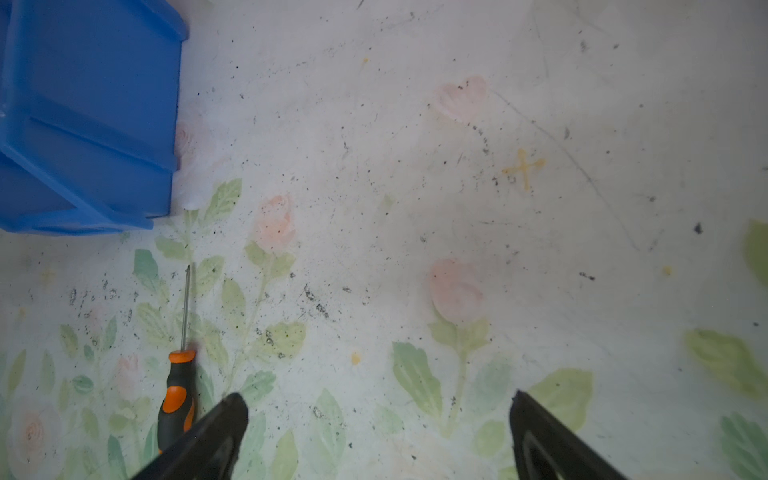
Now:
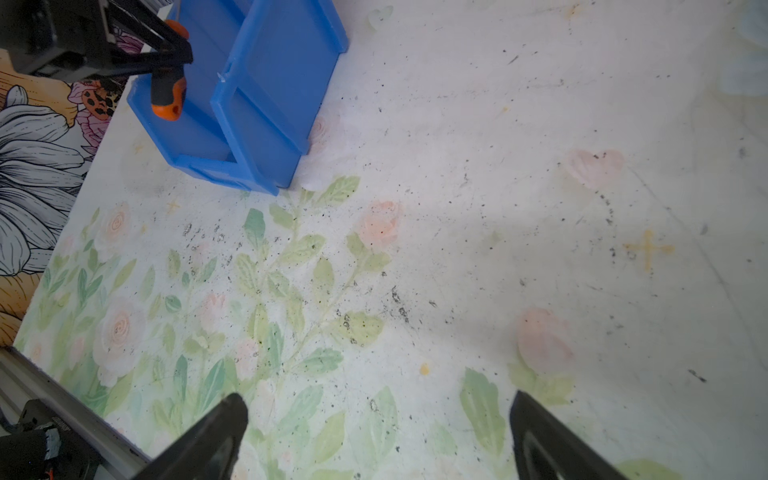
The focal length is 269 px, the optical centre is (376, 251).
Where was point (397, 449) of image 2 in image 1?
[350, 445]
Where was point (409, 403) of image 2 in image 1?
[349, 397]
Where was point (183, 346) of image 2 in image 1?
[108, 426]
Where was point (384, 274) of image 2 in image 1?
[293, 275]
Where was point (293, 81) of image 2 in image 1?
[121, 89]
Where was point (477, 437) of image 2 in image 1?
[418, 405]
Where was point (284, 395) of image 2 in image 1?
hidden
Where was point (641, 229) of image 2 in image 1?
[514, 150]
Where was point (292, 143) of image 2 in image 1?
[151, 162]
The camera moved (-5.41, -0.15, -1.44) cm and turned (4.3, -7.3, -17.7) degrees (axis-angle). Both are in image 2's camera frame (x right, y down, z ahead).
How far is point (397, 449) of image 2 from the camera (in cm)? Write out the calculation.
Same point in image 1: (350, 445)
Lens distortion: small, but non-square pixels can throw off triangulation
Estimated depth ≈ 20.9 cm
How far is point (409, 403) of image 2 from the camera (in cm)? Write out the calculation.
Same point in image 1: (349, 397)
Lens distortion: small, but non-square pixels can throw off triangulation
Estimated depth ≈ 21.4 cm
